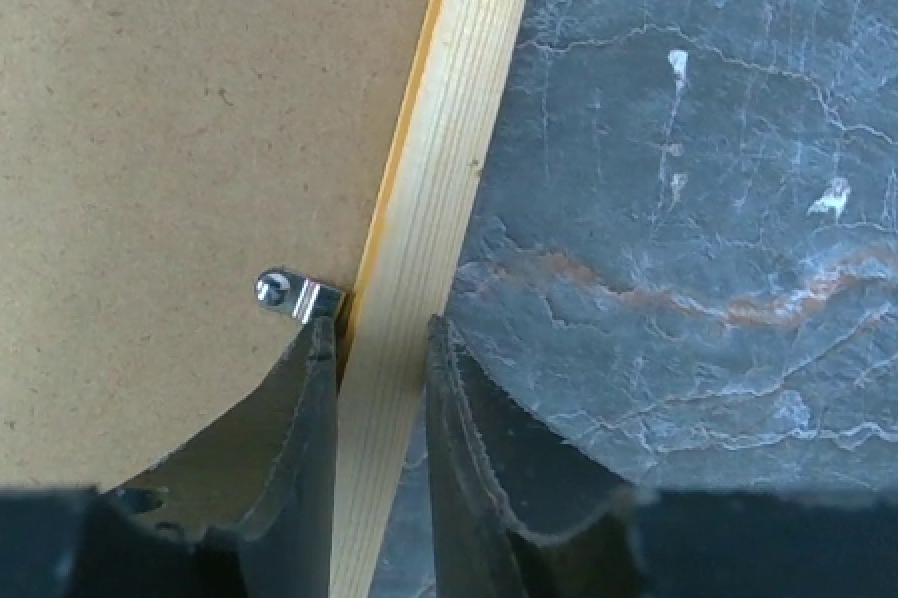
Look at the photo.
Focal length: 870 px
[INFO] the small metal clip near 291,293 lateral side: left
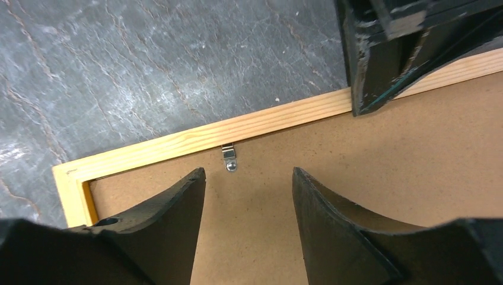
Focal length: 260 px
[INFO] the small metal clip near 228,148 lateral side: left
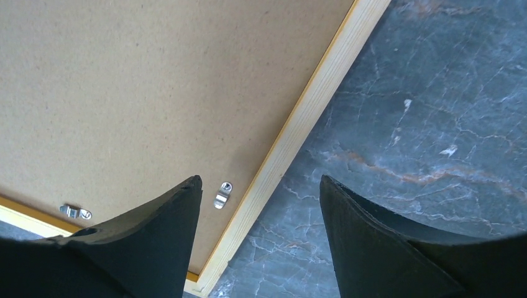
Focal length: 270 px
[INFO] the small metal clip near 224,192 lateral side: left
